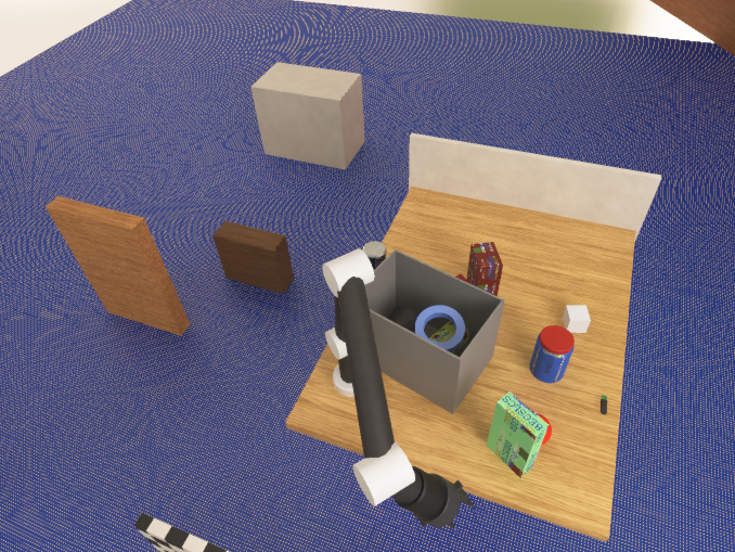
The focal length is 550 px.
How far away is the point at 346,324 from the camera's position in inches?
38.39

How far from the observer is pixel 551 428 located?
1214 millimetres

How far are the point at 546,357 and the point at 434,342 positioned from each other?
0.264 meters

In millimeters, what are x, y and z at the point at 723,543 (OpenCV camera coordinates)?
(1223, 920, 1912)

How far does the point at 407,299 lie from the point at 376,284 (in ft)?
0.476

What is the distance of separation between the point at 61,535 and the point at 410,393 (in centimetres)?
155.0

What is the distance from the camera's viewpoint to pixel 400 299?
1495 millimetres

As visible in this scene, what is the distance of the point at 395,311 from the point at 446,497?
55.9 centimetres

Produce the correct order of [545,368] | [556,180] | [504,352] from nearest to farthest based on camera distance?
[545,368]
[504,352]
[556,180]

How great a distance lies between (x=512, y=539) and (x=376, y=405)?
136.0 cm

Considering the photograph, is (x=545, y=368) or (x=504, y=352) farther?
(x=504, y=352)

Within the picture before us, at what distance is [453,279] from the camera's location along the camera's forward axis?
1305 mm

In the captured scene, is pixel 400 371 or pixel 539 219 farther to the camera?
pixel 539 219

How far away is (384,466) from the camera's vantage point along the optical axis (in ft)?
2.786

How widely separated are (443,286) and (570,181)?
623 mm

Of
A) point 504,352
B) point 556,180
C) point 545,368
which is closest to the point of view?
point 545,368

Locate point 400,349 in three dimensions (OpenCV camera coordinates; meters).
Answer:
(0.076, 0.170, 1.264)

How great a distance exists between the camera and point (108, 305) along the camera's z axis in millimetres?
2692

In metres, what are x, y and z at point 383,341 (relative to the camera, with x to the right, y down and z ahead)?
(0.037, 0.153, 1.288)

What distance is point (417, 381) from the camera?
1305mm

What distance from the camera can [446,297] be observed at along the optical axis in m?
1.367

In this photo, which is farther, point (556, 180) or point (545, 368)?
point (556, 180)

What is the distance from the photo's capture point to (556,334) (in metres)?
1.286
